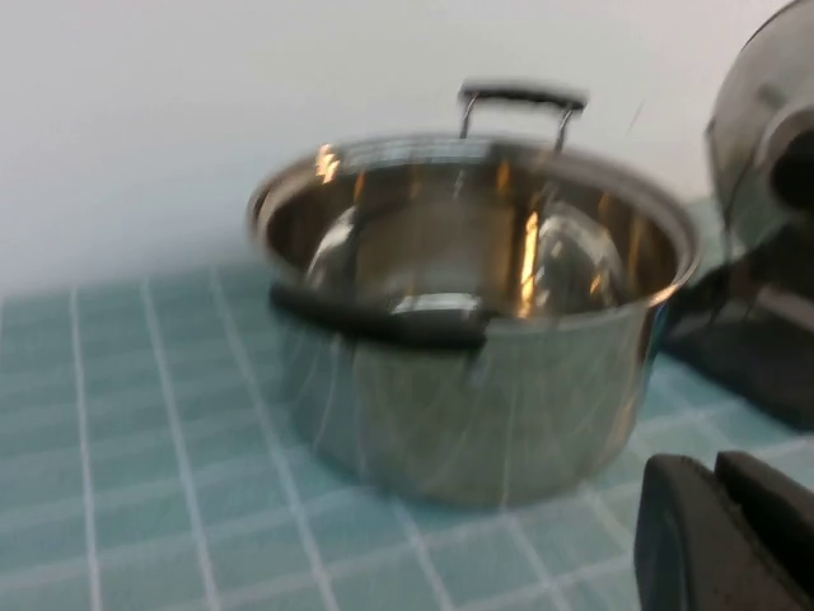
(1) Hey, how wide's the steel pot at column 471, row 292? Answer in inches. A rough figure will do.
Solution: About 10 in
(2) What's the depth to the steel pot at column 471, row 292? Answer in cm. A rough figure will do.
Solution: About 56 cm
